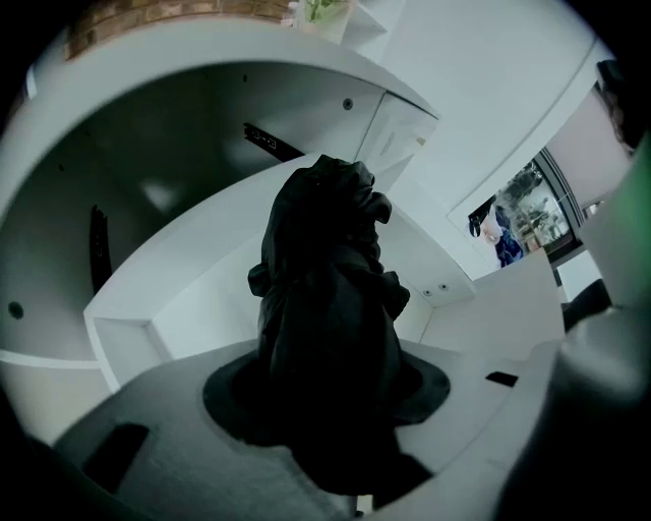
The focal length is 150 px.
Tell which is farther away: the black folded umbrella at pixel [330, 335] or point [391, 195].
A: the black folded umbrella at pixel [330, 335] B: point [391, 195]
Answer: B: point [391, 195]
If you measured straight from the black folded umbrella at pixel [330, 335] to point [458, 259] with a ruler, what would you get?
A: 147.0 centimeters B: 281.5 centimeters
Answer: A: 147.0 centimeters
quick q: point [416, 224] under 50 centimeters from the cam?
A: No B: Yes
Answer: A: No
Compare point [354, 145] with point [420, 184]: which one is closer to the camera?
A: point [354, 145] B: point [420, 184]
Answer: A: point [354, 145]
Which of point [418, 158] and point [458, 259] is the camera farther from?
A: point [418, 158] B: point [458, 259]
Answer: B: point [458, 259]
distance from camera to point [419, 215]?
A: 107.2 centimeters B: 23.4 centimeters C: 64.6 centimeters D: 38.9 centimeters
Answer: A: 107.2 centimeters
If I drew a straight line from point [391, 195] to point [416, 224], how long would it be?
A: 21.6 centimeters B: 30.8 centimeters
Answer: B: 30.8 centimeters
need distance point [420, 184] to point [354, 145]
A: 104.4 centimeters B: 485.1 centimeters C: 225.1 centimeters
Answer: A: 104.4 centimeters
